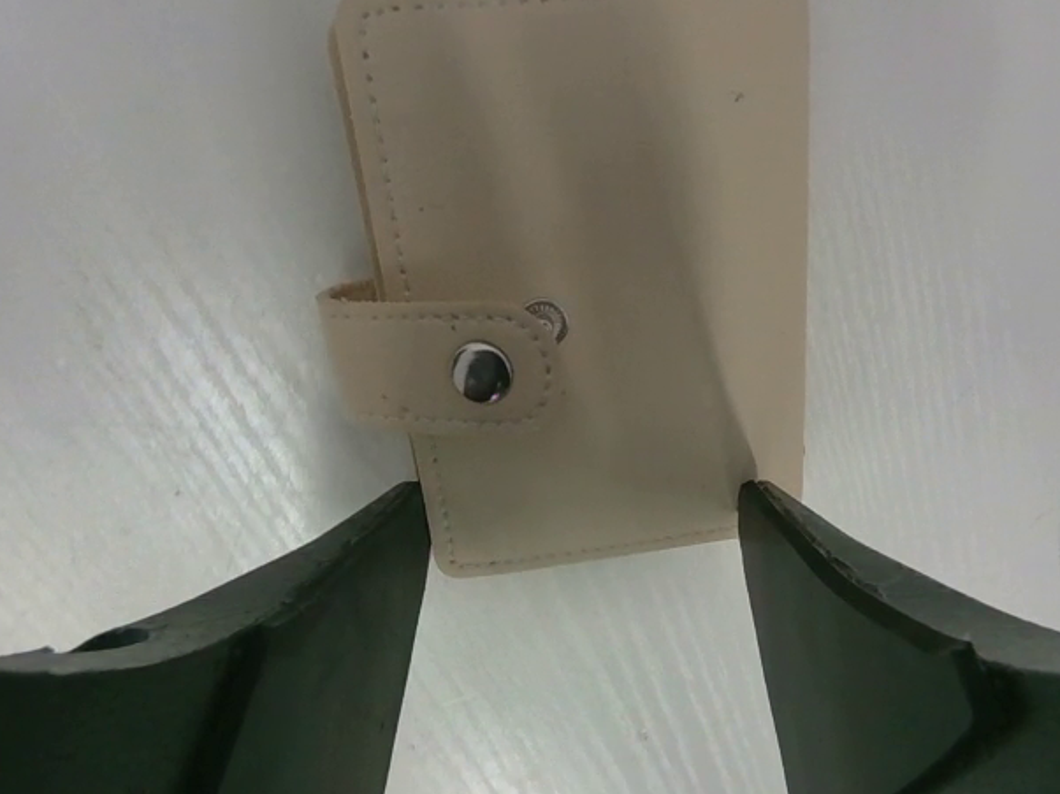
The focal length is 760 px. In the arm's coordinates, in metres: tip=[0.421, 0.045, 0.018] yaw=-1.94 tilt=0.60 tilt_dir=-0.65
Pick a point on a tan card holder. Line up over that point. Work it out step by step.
Tan card holder: at (579, 118)
Going straight down, the gripper lands at: (580, 495)
Error right in the image ≈ -0.001 m
Error up in the image ≈ 0.069 m
Image right, in the arm's axes = (cos(yaw), sin(yaw)) = (cos(-1.94), sin(-1.94)) = (-0.361, -0.933)
Image up, in the arm's axes = (-sin(yaw), cos(yaw)) = (0.933, -0.361)
Move = error right × image right + error up × image up = -0.001 × (-0.361, -0.933) + 0.069 × (0.933, -0.361) = (0.065, -0.024) m
Goal = tip + move = (0.421, 0.045) + (0.065, -0.024) = (0.486, 0.021) m
Length of the move = √(0.065² + (-0.024)²) = 0.069 m
Lined up already (within 0.02 m)? 0.069 ≥ 0.02, so no
